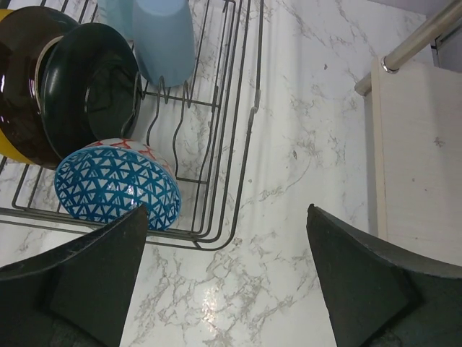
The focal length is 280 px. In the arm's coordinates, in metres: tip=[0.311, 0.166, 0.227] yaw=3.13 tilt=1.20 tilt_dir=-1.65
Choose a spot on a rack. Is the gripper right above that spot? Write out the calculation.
Rack: pixel (203, 108)
Going straight down, the gripper lands at: (198, 245)
Gap right in the image ~ 0.001 m
Gap up in the image ~ 0.191 m
Image right, in the arm's axes = (cos(yaw), sin(yaw)) = (cos(3.13), sin(3.13)) = (-1.000, 0.012)
Image up, in the arm's axes = (-sin(yaw), cos(yaw)) = (-0.012, -1.000)
Move = gap right * image right + gap up * image up = 0.001 * (-1.000, 0.012) + 0.191 * (-0.012, -1.000) = (-0.003, -0.191) m
Target = tip + move = (0.311, 0.166) + (-0.003, -0.191) = (0.308, -0.025) m
Length of the move = sqrt((-0.003)**2 + (-0.191)**2) = 0.191 m
Lined up (within 0.02 m)? 0.191 >= 0.02, so no
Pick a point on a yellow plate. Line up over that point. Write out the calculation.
Yellow plate: pixel (16, 155)
Going straight down, the gripper lands at: (198, 245)
Gap right in the image ~ -0.176 m
Gap up in the image ~ 0.072 m
Image right, in the arm's axes = (cos(yaw), sin(yaw)) = (cos(3.13), sin(3.13)) = (-1.000, 0.012)
Image up, in the arm's axes = (-sin(yaw), cos(yaw)) = (-0.012, -1.000)
Move = gap right * image right + gap up * image up = -0.176 * (-1.000, 0.012) + 0.072 * (-0.012, -1.000) = (0.175, -0.074) m
Target = tip + move = (0.311, 0.166) + (0.175, -0.074) = (0.486, 0.092) m
Length of the move = sqrt(0.175**2 + (-0.074)**2) = 0.190 m
Lined up already (within 0.02 m)? 0.190 >= 0.02, so no
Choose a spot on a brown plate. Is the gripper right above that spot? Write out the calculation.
Brown plate: pixel (27, 29)
Going straight down, the gripper lands at: (198, 245)
Gap right in the image ~ -0.157 m
Gap up in the image ~ 0.161 m
Image right, in the arm's axes = (cos(yaw), sin(yaw)) = (cos(3.13), sin(3.13)) = (-1.000, 0.012)
Image up, in the arm's axes = (-sin(yaw), cos(yaw)) = (-0.012, -1.000)
Move = gap right * image right + gap up * image up = -0.157 * (-1.000, 0.012) + 0.161 * (-0.012, -1.000) = (0.155, -0.163) m
Target = tip + move = (0.311, 0.166) + (0.155, -0.163) = (0.466, 0.003) m
Length of the move = sqrt(0.155**2 + (-0.163)**2) = 0.225 m
Lined up (within 0.02 m)? 0.225 >= 0.02, so no
